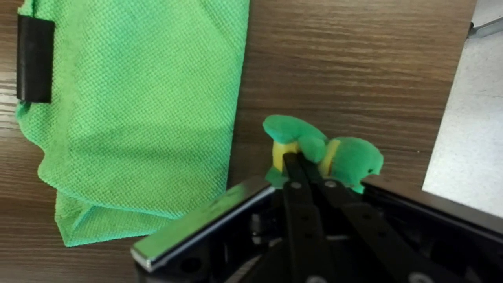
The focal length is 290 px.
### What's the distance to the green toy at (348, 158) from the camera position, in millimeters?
roughly 148 mm

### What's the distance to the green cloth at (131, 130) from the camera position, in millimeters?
roughly 171 mm

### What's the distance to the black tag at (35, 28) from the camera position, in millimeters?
roughly 165 mm

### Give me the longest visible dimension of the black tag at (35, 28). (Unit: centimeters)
roughly 4.8 cm

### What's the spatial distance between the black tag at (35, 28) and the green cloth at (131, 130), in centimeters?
roughly 7.8 cm

